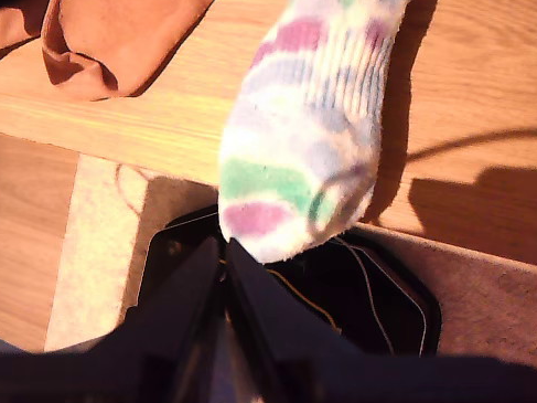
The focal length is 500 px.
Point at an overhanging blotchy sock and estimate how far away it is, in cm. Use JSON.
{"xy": [300, 145], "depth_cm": 20.7}
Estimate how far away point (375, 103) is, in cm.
21.4
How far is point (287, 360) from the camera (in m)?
0.070
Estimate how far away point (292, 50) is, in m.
0.214
